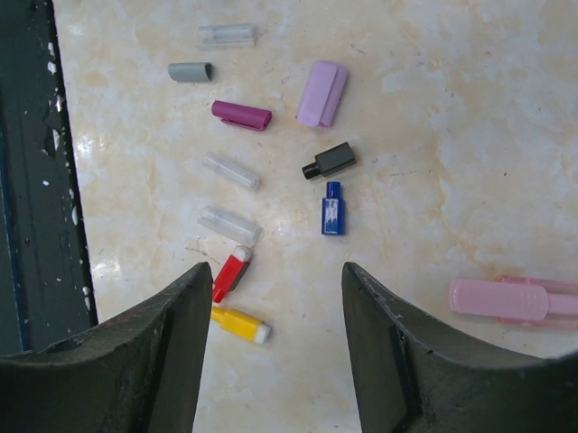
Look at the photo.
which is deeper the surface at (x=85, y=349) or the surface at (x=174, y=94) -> That's the surface at (x=174, y=94).
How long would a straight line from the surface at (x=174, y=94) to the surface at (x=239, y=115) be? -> Roughly 6.1 cm.
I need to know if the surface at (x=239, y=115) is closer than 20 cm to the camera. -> No.
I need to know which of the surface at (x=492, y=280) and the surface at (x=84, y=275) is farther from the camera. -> the surface at (x=84, y=275)
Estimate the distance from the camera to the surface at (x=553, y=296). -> Approximately 20.8 cm.
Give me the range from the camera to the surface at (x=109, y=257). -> Its depth is about 29.1 cm.
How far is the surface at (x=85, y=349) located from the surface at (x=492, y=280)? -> Close to 22.0 cm.
